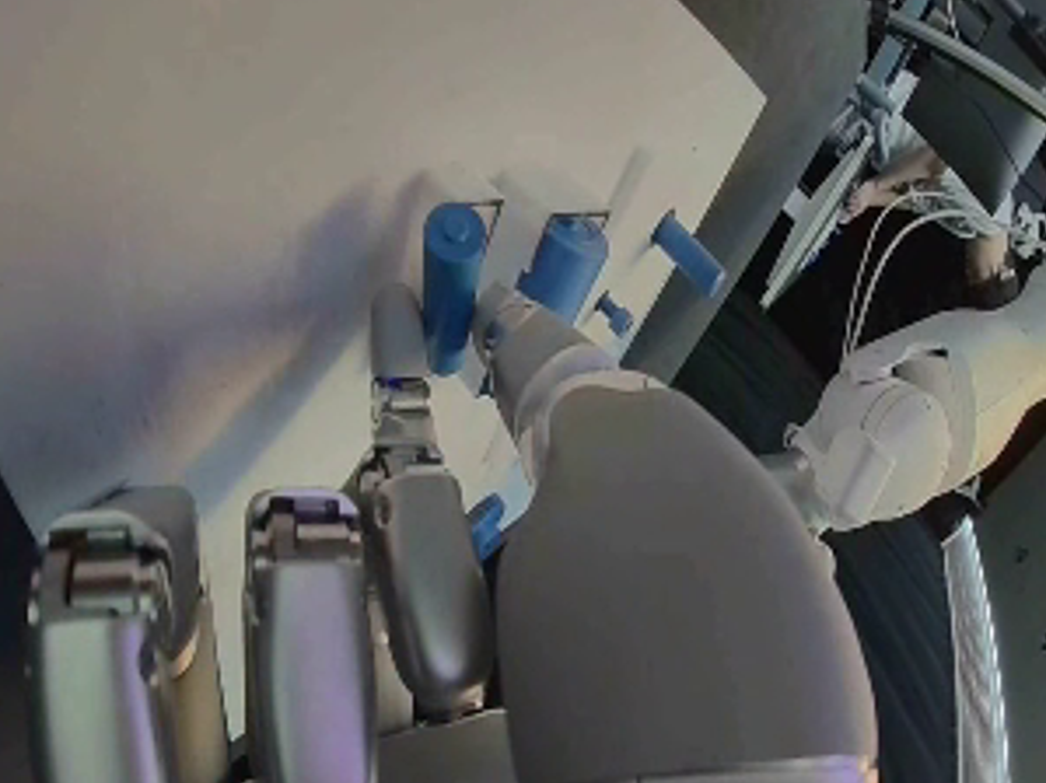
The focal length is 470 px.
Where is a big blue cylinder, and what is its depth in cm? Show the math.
Position in the image: (564, 263)
Opposite edges: (535, 249), (595, 278)
Apparent size = √((595 − 535)² + (278 − 249)²) = 67 px
Physical size ≈ 2.1 cm
Depth = focal length × physical size ÷ apparent size = 470 × 2.1 ÷ 67 = 14.7 cm
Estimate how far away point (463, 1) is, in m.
0.089
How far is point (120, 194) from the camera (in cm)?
6.5
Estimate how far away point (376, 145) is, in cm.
10.0
